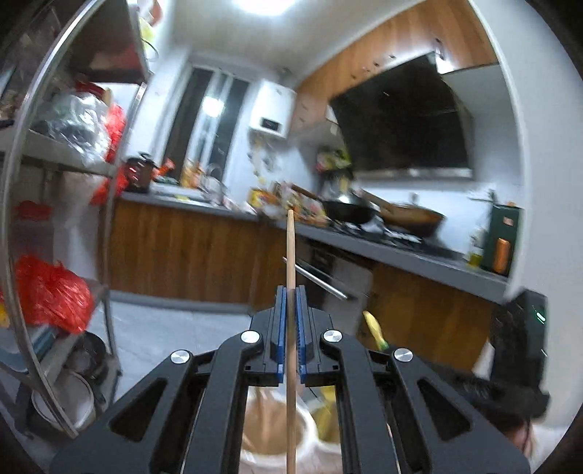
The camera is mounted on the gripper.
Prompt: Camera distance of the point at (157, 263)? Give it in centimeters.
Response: That's 133 cm.

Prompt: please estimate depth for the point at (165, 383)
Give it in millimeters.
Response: Somewhere near 56 mm.

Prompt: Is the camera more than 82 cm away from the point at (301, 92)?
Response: Yes.

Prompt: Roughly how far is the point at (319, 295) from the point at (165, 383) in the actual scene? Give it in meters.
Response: Somewhere around 0.88 m.

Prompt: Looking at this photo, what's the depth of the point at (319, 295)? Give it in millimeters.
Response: 900 mm or so.

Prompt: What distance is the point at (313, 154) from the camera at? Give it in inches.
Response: I'd estimate 79 in.

